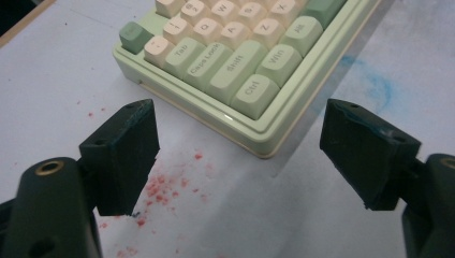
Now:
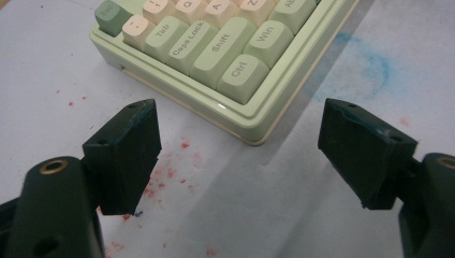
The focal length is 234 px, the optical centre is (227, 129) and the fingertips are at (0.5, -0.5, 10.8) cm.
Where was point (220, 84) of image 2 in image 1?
[234, 101]
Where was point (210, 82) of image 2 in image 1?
[225, 98]
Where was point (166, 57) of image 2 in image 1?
[184, 74]
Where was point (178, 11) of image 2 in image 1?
[196, 33]
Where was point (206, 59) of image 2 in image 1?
[221, 78]
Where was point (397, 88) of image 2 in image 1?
[399, 108]
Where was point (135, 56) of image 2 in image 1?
[154, 72]
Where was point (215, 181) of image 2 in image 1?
[226, 191]
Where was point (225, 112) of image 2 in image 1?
[238, 126]
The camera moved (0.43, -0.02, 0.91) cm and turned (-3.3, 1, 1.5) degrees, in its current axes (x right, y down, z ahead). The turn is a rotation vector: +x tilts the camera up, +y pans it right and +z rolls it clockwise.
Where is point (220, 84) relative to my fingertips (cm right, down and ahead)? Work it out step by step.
Match in image 1: (234, 101)
Lens distortion: small
Corrected for the turn = (234, 101) rotated by (3.3, -1, -1.5) degrees = (229, 87)
Parallax in x = 229 - 220 = 9 px, too small to triangulate
Depth by eye: about 11.5 cm
Right of the camera = (x - centre x) * depth / focal length = (220 - 227) * 11.5 / 234 = -0.3 cm
Down from the camera = (y - centre y) * depth / focal length = (84 - 129) * 11.5 / 234 = -2.2 cm
Offset = (right, down, depth) - fingertips = (-0.3, -2.2, 11.5) - (0.5, -0.5, 10.8) = (-0.8, -1.7, 0.7) cm
Would the fingertips close on that exact spot? maybe
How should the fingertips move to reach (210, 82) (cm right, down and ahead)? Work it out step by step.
Match in image 1: (225, 98)
Lens distortion: small, but there's too little parallax to triangulate reliably
Depth by eye: about 11.8 cm
Right of the camera = (x - centre x) * depth / focal length = (210 - 227) * 11.8 / 234 = -0.9 cm
Down from the camera = (y - centre y) * depth / focal length = (82 - 129) * 11.8 / 234 = -2.4 cm
Offset = (right, down, depth) - fingertips = (-0.9, -2.4, 11.8) - (0.5, -0.5, 10.8) = (-1.4, -1.9, 1.0) cm
Would the fingertips close on that exact spot? no
